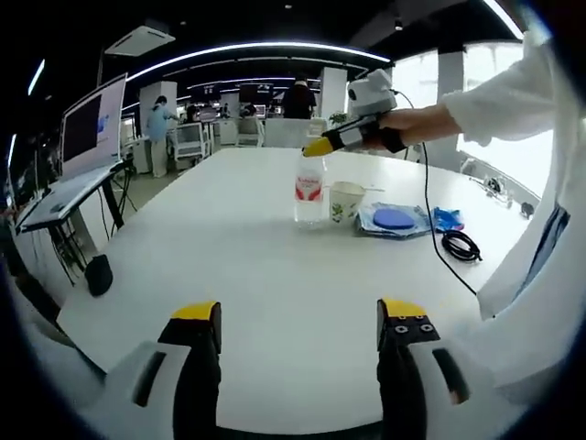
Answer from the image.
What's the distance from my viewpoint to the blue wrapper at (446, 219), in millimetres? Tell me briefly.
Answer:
In this image, the depth of the blue wrapper at (446, 219) is roughly 423 mm.
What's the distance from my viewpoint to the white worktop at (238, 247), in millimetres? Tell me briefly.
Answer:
In this image, the depth of the white worktop at (238, 247) is roughly 320 mm.
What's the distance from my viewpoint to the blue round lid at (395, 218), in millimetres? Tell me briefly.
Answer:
In this image, the depth of the blue round lid at (395, 218) is roughly 408 mm.
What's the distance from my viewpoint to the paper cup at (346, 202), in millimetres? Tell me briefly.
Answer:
In this image, the depth of the paper cup at (346, 202) is roughly 352 mm.
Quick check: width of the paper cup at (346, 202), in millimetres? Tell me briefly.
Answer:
Edge to edge, the paper cup at (346, 202) spans 62 mm.
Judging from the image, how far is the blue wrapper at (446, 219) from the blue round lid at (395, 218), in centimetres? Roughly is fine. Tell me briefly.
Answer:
Straight-line distance, the blue wrapper at (446, 219) to the blue round lid at (395, 218): 19 cm.
